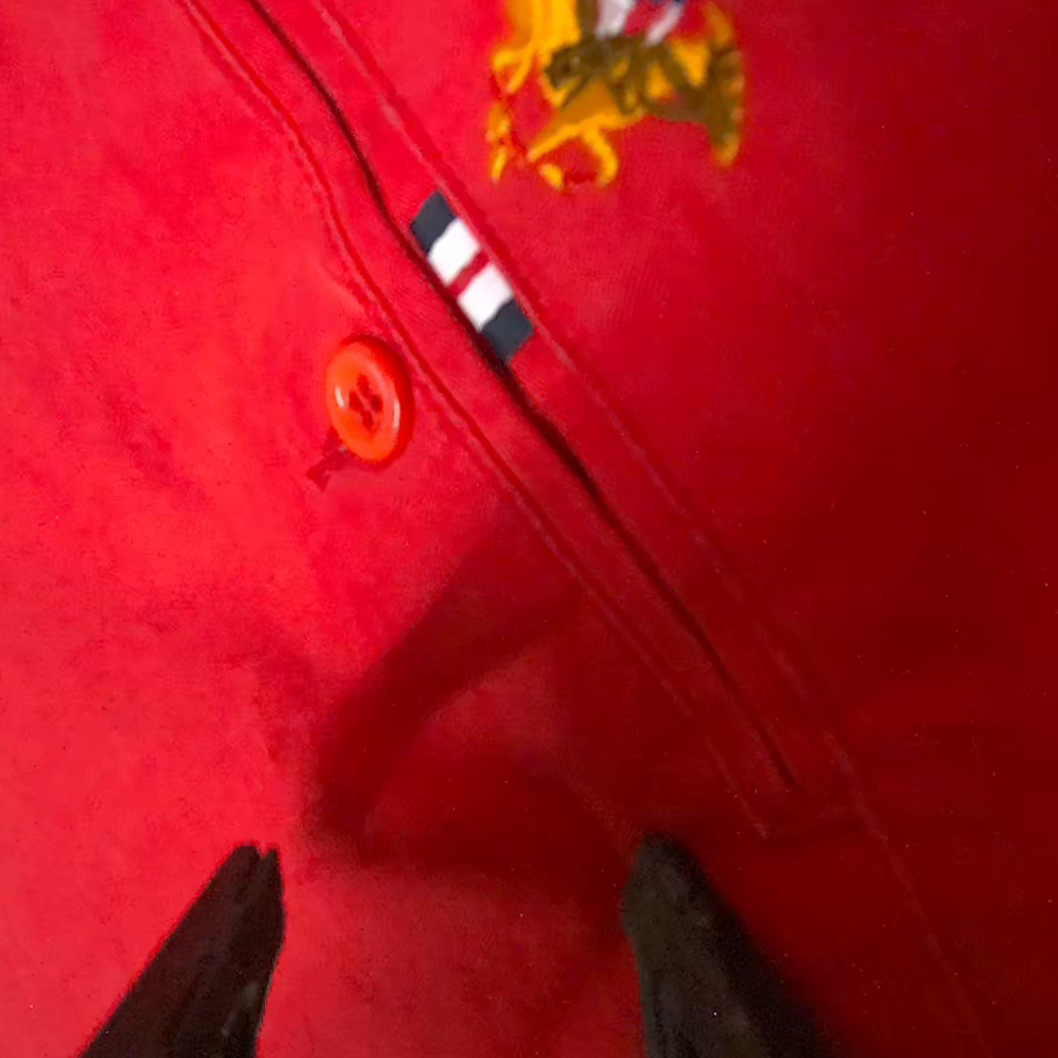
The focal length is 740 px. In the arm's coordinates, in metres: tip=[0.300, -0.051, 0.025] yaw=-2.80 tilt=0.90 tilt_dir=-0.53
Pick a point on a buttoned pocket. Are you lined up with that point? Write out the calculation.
Buttoned pocket: pixel (370, 399)
Going straight down, the gripper lands at: (466, 871)
Gap right in the picture: about -0.005 m
Gap up in the picture: about 0.058 m
Picture right, in the arm's axes = (cos(yaw), sin(yaw)) = (cos(-2.80), sin(-2.80)) = (-0.942, -0.335)
Picture up, in the arm's axes = (-sin(yaw), cos(yaw)) = (0.335, -0.942)
Move = gap right * picture right + gap up * picture up = -0.005 * (-0.942, -0.335) + 0.058 * (0.335, -0.942) = (0.024, -0.053) m
New position = tip + move = (0.300, -0.051) + (0.024, -0.053) = (0.324, -0.104) m
Length of the move = sqrt(0.024^2 + (-0.053)^2) = 0.058 m
Lined up (within 0.02 m)? 0.058 >= 0.02, so no
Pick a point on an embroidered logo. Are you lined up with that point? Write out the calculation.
Embroidered logo: pixel (617, 58)
Going straight down, the gripper lands at: (466, 871)
Gap right in the picture: about 0.033 m
Gap up in the picture: about 0.086 m
Picture right, in the arm's axes = (cos(yaw), sin(yaw)) = (cos(-2.80), sin(-2.80)) = (-0.942, -0.335)
Picture up, in the arm's axes = (-sin(yaw), cos(yaw)) = (0.335, -0.942)
Move = gap right * picture right + gap up * picture up = 0.033 * (-0.942, -0.335) + 0.086 * (0.335, -0.942) = (-0.002, -0.092) m
New position = tip + move = (0.300, -0.051) + (-0.002, -0.092) = (0.298, -0.143) m
Length of the move = sqrt((-0.002)^2 + (-0.092)^2) = 0.092 m
Lined up (within 0.02 m)? 0.092 >= 0.02, so no
